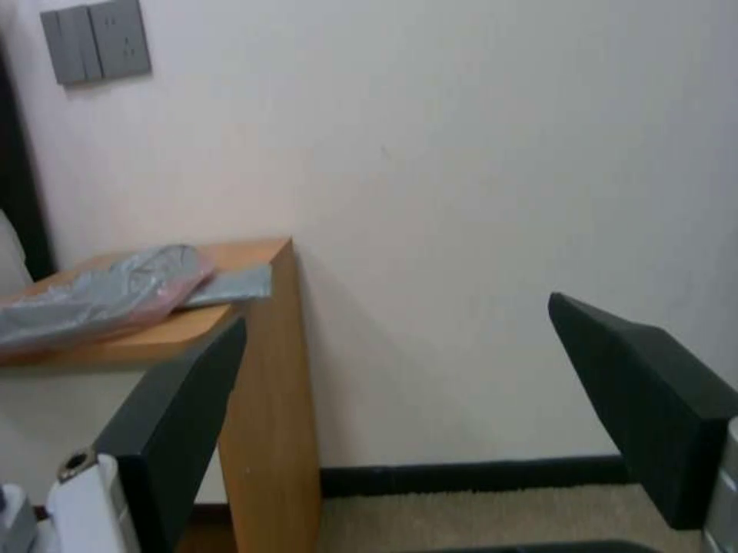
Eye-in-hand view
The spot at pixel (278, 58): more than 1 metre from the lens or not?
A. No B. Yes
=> A
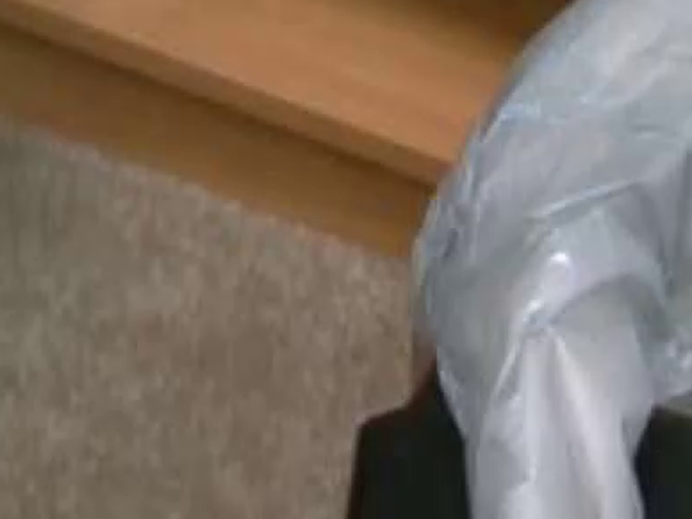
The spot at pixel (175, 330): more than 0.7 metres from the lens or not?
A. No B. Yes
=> A
